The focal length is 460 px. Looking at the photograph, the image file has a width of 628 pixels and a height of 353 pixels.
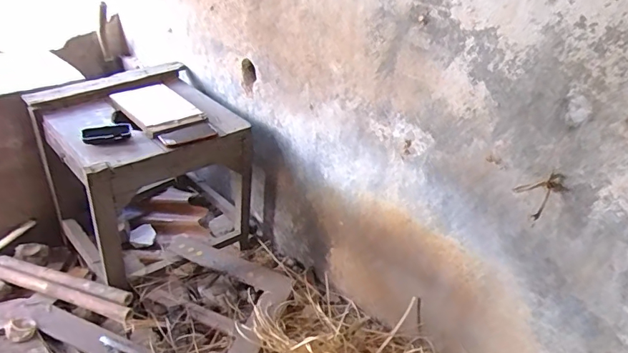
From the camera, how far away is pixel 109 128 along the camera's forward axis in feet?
3.64

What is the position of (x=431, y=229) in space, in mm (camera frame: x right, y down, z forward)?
(246, 110, 963)

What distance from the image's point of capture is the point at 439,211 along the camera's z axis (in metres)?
0.93

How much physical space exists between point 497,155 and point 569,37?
22.3 cm

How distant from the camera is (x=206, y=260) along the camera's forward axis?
133.1 centimetres

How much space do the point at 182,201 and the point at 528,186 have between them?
115.2 cm

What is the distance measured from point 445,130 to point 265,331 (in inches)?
23.89

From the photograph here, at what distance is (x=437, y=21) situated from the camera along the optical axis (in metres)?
0.78

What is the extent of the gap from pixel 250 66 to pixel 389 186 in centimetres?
50.5

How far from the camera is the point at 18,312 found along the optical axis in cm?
115.6

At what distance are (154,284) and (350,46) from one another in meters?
0.81

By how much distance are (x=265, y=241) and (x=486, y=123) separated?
33.32 inches

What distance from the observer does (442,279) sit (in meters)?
1.00

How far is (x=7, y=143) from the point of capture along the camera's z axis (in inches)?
48.62

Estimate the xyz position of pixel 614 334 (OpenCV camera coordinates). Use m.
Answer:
(0.497, 0.263, 0.764)

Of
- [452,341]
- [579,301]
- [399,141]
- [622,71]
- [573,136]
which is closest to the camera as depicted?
[622,71]

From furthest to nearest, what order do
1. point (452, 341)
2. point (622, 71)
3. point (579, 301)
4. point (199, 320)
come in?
point (199, 320) → point (452, 341) → point (579, 301) → point (622, 71)

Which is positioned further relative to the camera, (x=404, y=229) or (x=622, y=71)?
(x=404, y=229)

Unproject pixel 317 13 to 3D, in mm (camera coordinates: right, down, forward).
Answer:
(7, -347, 978)

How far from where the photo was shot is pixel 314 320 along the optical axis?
120.0cm

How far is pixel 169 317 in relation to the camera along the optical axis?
45.10 inches

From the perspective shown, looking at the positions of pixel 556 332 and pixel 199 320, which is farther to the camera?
pixel 199 320

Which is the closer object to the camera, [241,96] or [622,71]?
[622,71]
